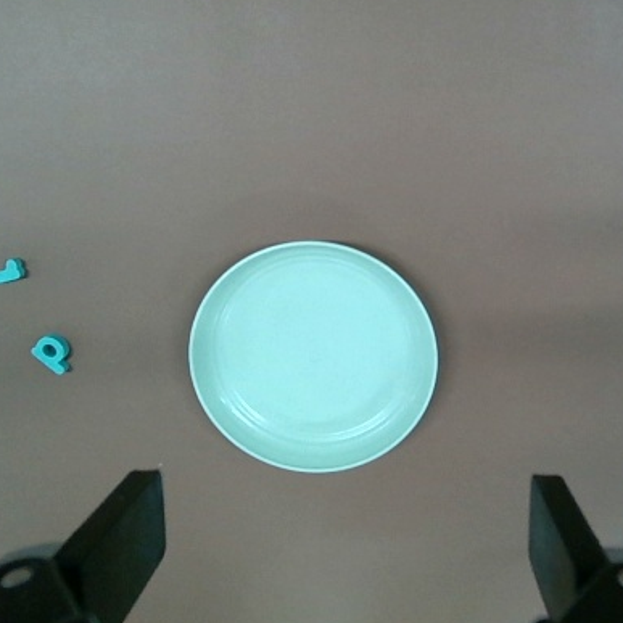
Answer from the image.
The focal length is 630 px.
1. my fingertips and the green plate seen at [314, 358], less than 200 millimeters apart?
Nope
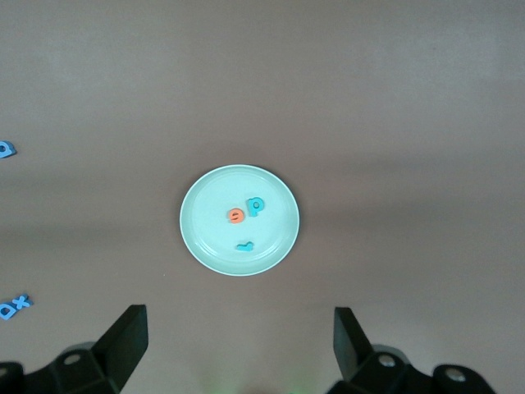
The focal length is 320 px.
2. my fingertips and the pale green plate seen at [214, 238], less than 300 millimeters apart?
Nope
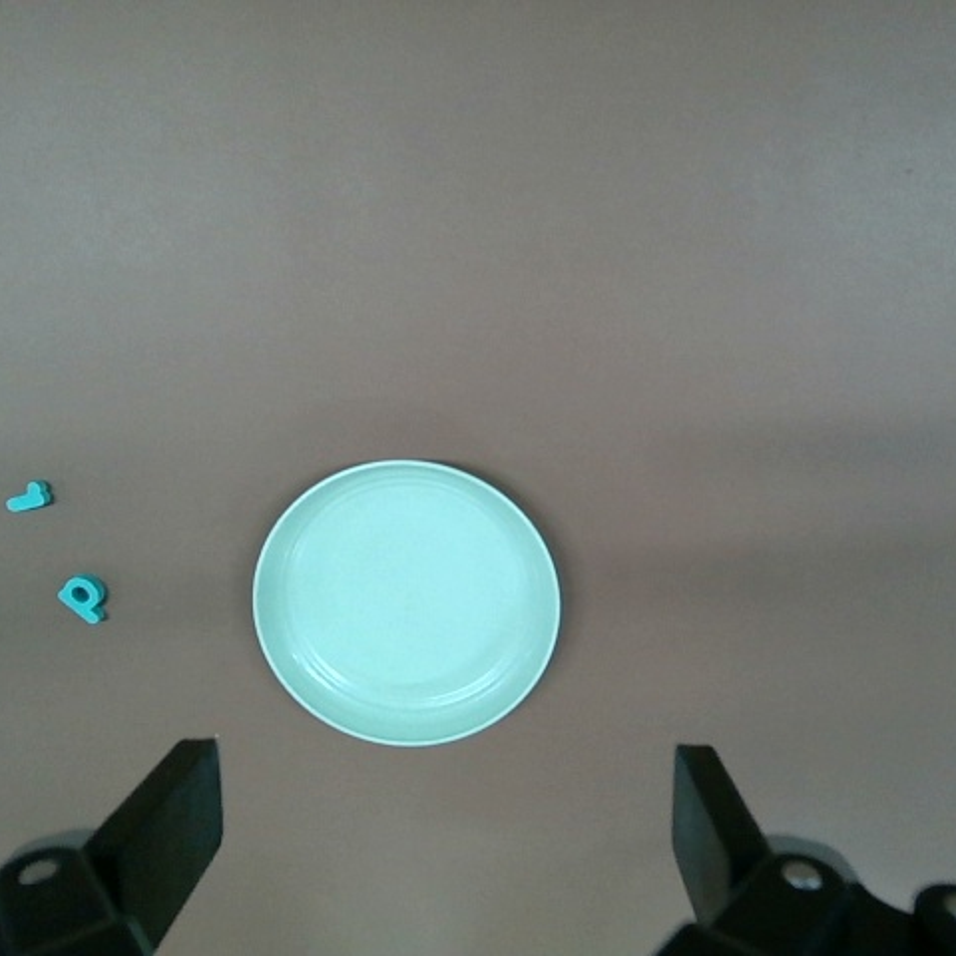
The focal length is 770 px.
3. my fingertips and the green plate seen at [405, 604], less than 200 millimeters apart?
Nope
